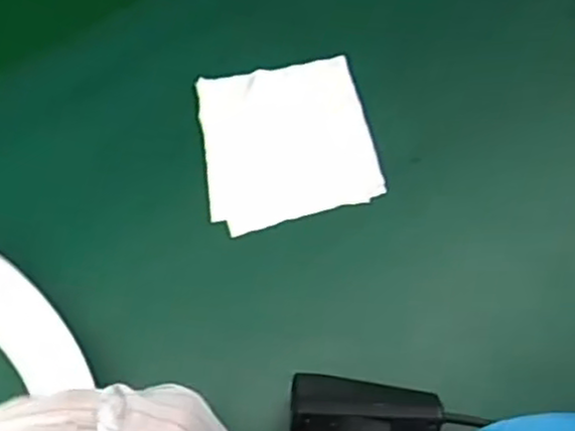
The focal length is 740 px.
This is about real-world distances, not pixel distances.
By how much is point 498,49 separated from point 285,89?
14.1 centimetres

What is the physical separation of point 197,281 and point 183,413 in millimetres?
134

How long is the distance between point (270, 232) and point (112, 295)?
9.7 cm

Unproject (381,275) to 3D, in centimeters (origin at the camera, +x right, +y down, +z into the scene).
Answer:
(5.2, 3.4, 42.6)

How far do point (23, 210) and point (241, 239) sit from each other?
125 mm

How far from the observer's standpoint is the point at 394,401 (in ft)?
1.161

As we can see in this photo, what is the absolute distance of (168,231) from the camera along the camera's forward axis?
1.398 feet

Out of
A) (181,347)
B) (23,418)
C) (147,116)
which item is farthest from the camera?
(147,116)

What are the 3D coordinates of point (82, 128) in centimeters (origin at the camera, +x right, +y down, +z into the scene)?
(-12.2, -5.2, 43.4)

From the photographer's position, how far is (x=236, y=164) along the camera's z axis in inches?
17.57

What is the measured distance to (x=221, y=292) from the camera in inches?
16.26

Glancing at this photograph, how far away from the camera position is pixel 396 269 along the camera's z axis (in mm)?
432

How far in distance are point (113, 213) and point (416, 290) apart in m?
0.179

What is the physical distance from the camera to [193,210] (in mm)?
433

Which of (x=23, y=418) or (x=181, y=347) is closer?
(x=23, y=418)

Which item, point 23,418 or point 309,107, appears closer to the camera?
point 23,418

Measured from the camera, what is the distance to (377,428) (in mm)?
334

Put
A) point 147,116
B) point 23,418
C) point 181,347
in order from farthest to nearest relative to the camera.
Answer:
point 147,116 → point 181,347 → point 23,418

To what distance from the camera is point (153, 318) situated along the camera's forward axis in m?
0.407

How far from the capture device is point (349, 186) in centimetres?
44.0

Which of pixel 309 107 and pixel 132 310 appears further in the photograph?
pixel 309 107

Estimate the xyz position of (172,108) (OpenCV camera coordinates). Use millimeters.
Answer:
(-71, -66, 454)

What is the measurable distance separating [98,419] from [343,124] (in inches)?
9.62
